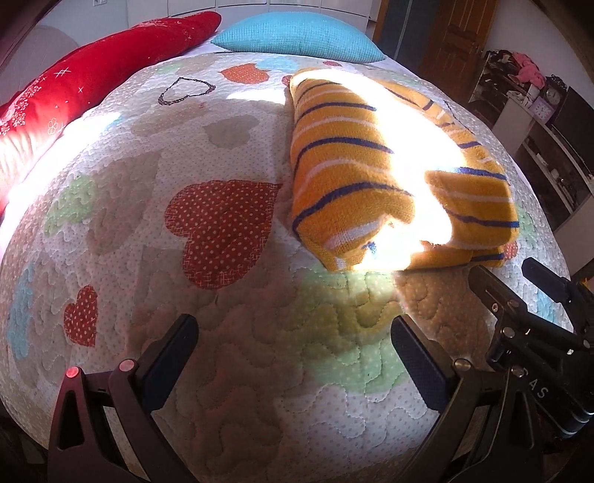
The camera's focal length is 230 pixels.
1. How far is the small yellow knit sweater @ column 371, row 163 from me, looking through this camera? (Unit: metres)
0.109 metres
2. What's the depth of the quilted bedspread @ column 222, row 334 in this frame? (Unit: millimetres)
114 millimetres
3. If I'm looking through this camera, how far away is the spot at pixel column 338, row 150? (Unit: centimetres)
11.4 centimetres
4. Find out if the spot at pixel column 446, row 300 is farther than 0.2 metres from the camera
no
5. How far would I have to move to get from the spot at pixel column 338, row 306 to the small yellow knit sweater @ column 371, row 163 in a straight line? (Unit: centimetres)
8.2 centimetres
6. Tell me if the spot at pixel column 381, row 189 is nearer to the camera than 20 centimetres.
yes
